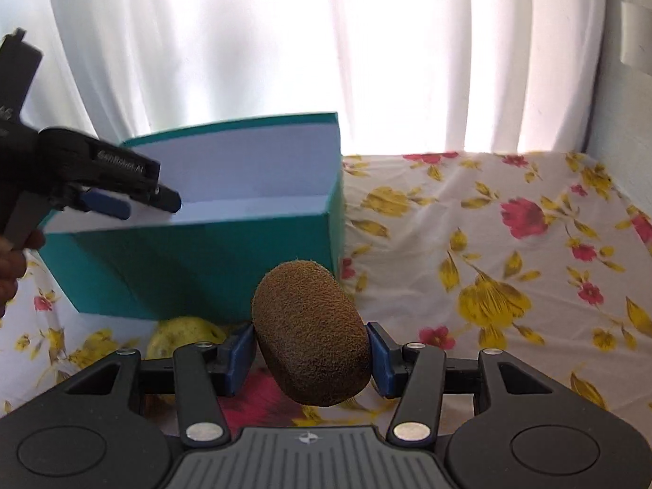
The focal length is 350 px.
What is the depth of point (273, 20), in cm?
39.7
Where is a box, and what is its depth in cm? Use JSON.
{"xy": [209, 271], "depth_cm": 25.0}
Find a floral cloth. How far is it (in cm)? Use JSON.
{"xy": [515, 268], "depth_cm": 30.0}
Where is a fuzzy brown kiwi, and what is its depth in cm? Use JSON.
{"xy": [309, 334], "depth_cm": 11.7}
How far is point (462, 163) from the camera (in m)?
0.460
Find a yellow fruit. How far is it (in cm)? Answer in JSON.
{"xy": [185, 334], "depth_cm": 21.7}
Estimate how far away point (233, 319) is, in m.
0.286
